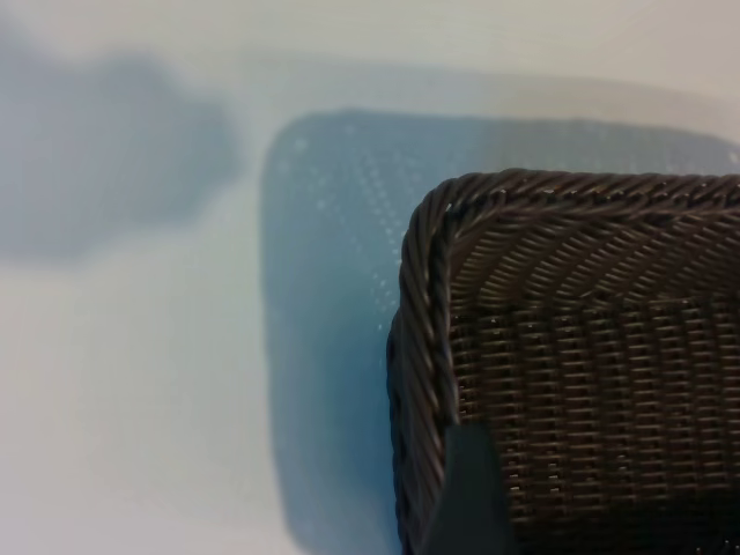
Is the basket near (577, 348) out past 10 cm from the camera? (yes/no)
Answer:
Yes
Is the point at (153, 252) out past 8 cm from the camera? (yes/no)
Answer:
Yes
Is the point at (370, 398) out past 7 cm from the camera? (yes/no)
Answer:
Yes
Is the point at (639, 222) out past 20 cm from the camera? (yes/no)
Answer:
No
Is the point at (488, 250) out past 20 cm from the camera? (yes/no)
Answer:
No
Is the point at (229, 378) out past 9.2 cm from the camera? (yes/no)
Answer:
Yes
